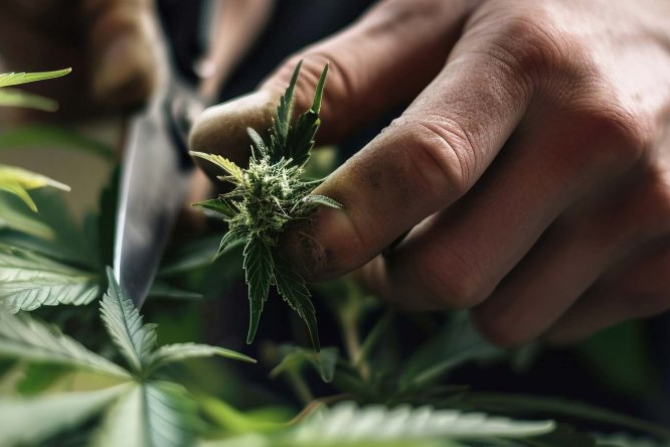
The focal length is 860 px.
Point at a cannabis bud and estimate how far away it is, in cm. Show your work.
Pixel: (272, 203)
Opposite edges: (252, 342), (300, 60)
Size in the image = √((300 − 252)² + (342 − 60)²) = 286 px
True size ≈ 8.0 cm
Depth = focal length × true size ÷ size in the image = 860 × 8.0 ÷ 286 = 24.1 cm
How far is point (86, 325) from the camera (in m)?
0.290
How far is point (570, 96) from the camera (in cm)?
29.3
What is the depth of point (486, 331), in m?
0.337
